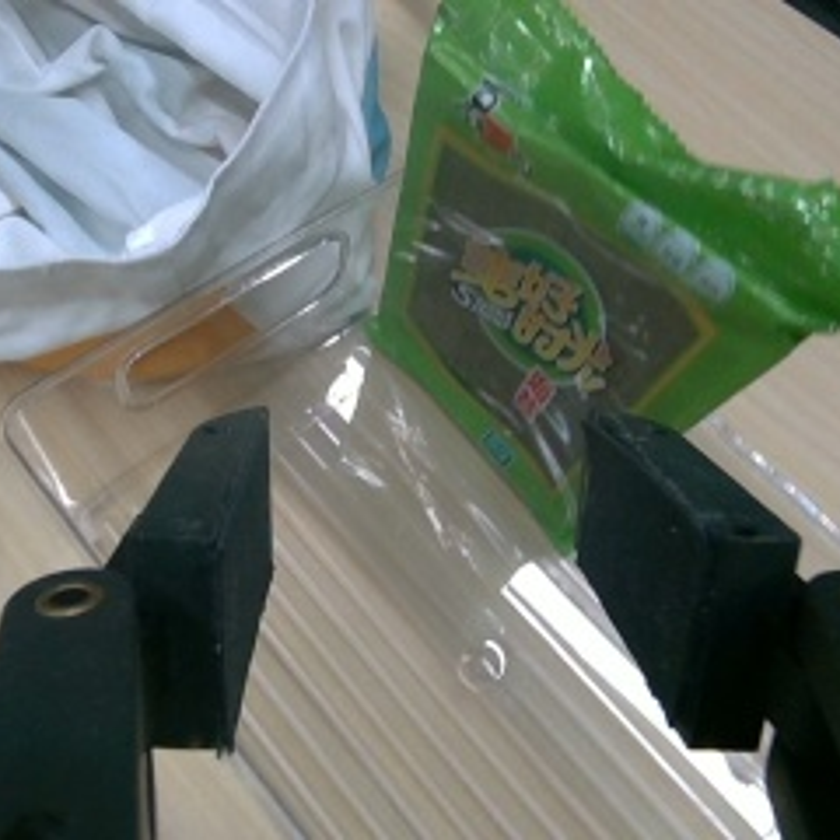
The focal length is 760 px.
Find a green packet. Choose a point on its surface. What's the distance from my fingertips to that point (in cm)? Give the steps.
Where the fingertips would meet: pixel (423, 463), depth ~ 11.2 cm
Green packet: pixel (614, 271), depth ~ 18.0 cm
Forward = object depth - fingertip depth = 18.0 - 11.2 = 6.8 cm
Right of the fingertips ~ 5.1 cm
Down from the fingertips ~ -4.2 cm
Total distance = sqrt(forward**2 + right**2 + down**2) = sqrt(6.8**2 + 5.1**2 + (-4.2)**2) = 9.5 cm
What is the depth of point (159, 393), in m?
0.28
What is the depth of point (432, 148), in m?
0.20
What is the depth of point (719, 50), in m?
0.41
